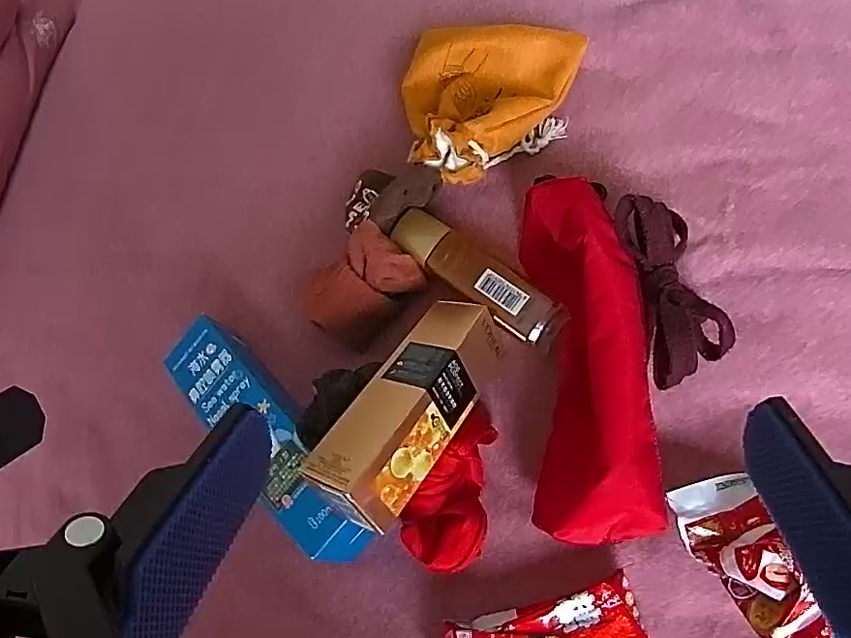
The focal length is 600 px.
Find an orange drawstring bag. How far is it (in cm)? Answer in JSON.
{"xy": [492, 90], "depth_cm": 39.1}
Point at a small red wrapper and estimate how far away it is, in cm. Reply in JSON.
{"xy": [544, 627], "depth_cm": 24.2}
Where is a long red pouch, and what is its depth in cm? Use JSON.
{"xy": [588, 356], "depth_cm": 26.3}
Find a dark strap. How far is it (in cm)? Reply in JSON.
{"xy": [665, 288], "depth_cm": 28.3}
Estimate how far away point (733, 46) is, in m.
0.379
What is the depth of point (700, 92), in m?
0.370
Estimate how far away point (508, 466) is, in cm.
30.1
